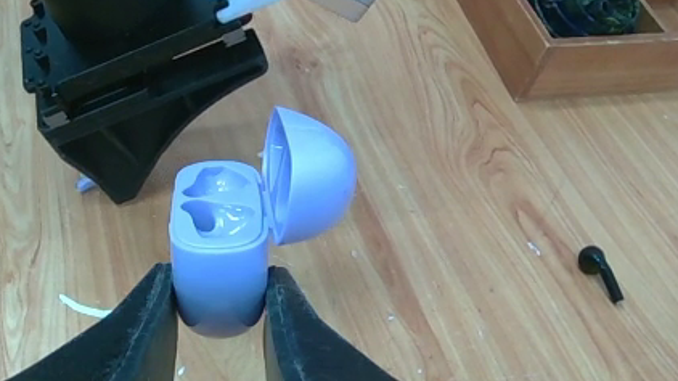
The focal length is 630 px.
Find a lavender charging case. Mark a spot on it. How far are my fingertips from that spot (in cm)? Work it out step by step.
Where the fingertips would meet: pixel (221, 282), depth ≈ 14.9 cm
Lavender charging case: pixel (227, 208), depth ≈ 13.0 cm
Forward = object depth - fingertip depth = 13.0 - 14.9 = -1.9 cm
Right of the fingertips ≈ 0.2 cm
Down from the fingertips ≈ -1.8 cm
Straight-line distance = √(forward² + right² + down²) = √((-1.9)² + 0.2² + (-1.8)²) = 2.6 cm
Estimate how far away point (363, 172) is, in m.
0.370
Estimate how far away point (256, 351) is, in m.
0.301
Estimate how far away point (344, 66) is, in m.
0.421
